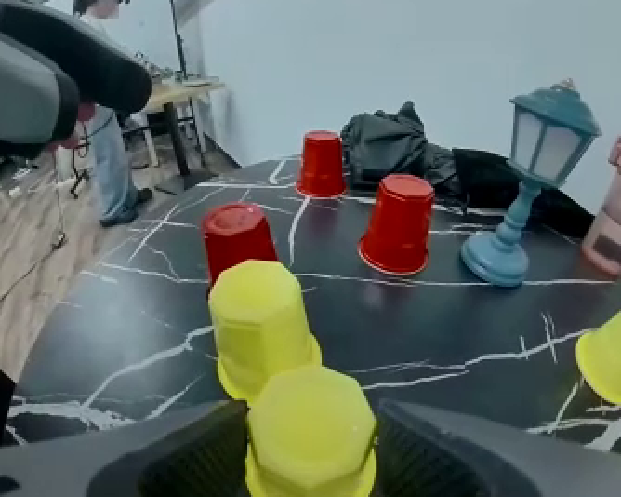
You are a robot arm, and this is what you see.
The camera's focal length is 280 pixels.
Question: I want the one farther from the camera, point 227,276 or the blue lantern at 536,188.
Answer: blue lantern at 536,188

Question: Give the 3D distance separating the blue lantern at 536,188 and point 227,276. I need it in cm. Just the number.
Answer: 26.2

Question: Looking at this photo, is point 207,483 or point 153,162 farther from where the picture was taken?
Answer: point 153,162

Question: How much distance separates the camera from point 272,421 (cm)? Just the number.
Answer: 9.9

Question: depth of point 79,414
I need it in cm. Just the number.
Answer: 14.9

Question: Estimate the camera's range to point 343,120. I need it in cm. Just the number.
Answer: 92.4

Question: Compute the norm of the vector from point 153,162 to point 343,120. I need it in cm. Just the number.
Answer: 238.9

